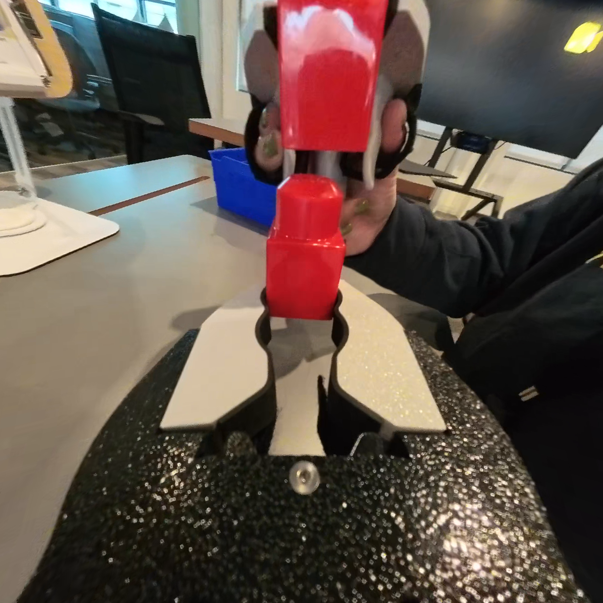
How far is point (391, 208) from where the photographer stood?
7.91 inches

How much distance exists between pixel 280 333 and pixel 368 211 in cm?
16.3

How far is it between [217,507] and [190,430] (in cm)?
2.1

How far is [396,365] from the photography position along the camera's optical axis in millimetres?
79

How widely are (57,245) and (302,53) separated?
0.414m

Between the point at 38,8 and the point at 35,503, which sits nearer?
the point at 35,503

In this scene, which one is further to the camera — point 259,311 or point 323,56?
point 259,311

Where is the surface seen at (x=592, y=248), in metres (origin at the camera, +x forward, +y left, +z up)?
(0.223, -0.257, 0.046)

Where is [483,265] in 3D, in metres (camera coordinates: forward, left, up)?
(0.300, -0.216, 0.042)

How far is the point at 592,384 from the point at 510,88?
9.572 feet

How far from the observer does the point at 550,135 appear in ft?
6.839

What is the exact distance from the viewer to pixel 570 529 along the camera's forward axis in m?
0.157

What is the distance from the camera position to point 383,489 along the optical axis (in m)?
0.048

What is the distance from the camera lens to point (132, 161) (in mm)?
1136

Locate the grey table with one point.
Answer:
(98,326)

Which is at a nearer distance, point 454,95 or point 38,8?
point 38,8

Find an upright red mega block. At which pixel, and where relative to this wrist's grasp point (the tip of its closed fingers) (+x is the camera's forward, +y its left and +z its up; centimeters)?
(305, 274), offset (-4.0, -0.1, 0.2)

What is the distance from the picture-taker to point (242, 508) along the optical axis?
45 millimetres

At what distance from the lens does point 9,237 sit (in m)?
0.325
